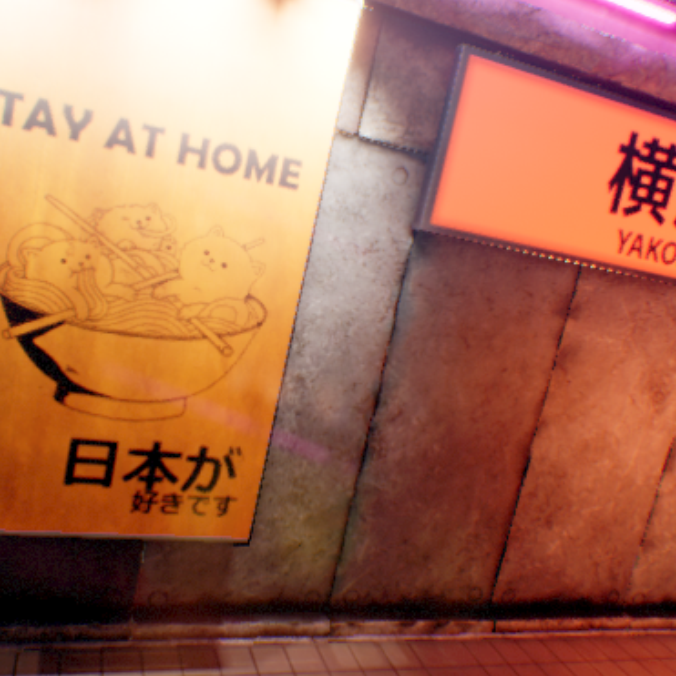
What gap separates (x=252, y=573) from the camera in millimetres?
5811

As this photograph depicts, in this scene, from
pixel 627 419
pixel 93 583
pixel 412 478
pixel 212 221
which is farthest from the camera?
pixel 627 419

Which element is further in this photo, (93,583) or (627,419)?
(627,419)

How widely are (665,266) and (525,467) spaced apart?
2.62m

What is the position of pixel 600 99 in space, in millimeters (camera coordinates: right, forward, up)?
(2491, 5930, 2330)

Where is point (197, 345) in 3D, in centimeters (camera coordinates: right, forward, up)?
(-109, 436, -5)

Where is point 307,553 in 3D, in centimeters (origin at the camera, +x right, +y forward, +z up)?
(-35, 602, -215)

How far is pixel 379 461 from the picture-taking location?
6088 mm

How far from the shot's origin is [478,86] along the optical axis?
5.37m

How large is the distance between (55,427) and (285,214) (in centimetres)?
233

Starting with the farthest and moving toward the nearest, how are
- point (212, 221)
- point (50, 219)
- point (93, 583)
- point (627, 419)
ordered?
point (627, 419) > point (93, 583) > point (212, 221) > point (50, 219)

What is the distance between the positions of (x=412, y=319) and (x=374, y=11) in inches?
110

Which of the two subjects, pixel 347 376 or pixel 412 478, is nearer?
pixel 347 376

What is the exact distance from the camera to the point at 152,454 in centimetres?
442

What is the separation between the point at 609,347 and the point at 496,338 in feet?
4.90

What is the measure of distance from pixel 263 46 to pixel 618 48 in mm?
3688

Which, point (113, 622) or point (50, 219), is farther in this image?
point (113, 622)

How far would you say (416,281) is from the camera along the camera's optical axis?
18.9 feet

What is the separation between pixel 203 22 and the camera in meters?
3.83

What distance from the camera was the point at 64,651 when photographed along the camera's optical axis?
4.94m

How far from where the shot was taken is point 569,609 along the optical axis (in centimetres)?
767

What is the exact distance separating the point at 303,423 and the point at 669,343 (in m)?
4.46

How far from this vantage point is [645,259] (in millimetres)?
6631
